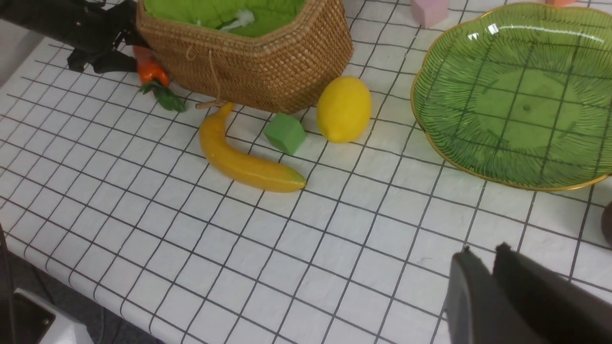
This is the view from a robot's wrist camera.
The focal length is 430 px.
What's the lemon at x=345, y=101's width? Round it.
The real-world width of the lemon at x=345, y=101 is close to 7 centimetres.
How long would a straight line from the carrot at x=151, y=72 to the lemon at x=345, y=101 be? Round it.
The segment joining the carrot at x=151, y=72 and the lemon at x=345, y=101 has a length of 31 centimetres.
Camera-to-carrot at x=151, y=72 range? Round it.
The range from the camera to the carrot at x=151, y=72 is 63 centimetres.
